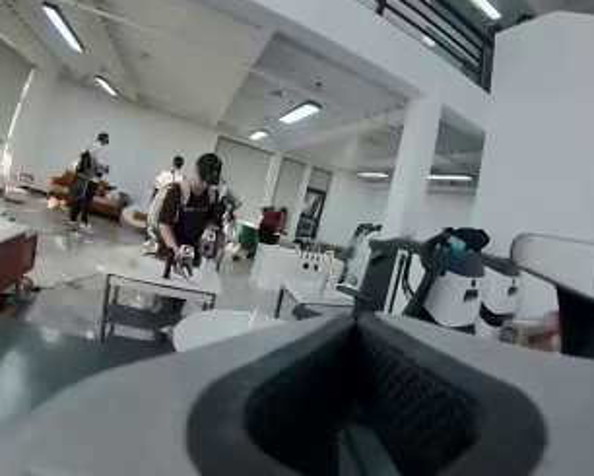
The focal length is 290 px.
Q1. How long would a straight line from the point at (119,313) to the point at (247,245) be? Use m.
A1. 4.737m

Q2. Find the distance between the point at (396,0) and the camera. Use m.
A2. 2.131m

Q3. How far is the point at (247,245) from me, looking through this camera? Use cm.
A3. 667.9cm

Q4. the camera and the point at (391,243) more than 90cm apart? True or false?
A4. true

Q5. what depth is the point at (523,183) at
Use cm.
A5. 219.4cm

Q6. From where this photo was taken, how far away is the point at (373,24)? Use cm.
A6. 187.6cm

